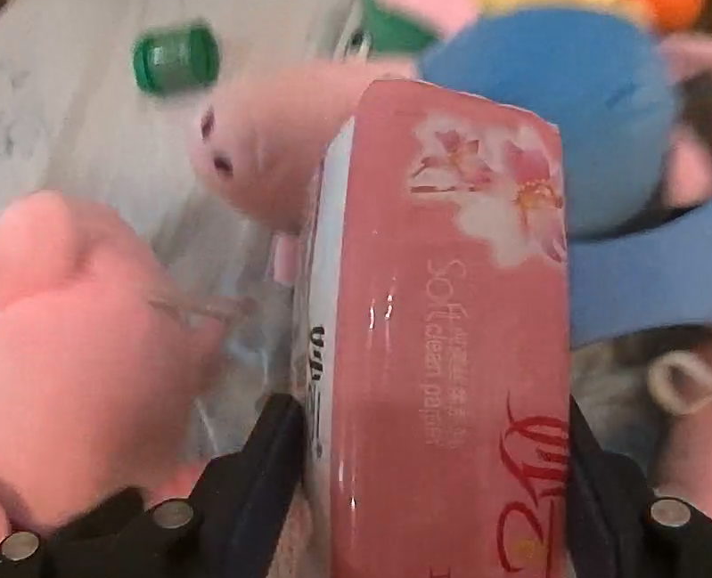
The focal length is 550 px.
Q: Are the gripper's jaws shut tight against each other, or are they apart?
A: The jaws are apart, with a pack held between them.
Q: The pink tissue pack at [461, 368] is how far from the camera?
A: 9.5 centimeters.
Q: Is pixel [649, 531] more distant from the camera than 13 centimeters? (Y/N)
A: N.
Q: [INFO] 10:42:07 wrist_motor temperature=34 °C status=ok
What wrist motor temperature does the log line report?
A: The log line reports a wrist motor temperature of 34 °C.
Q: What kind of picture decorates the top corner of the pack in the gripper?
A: Pink and white flowers
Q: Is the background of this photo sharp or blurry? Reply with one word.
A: Blurry
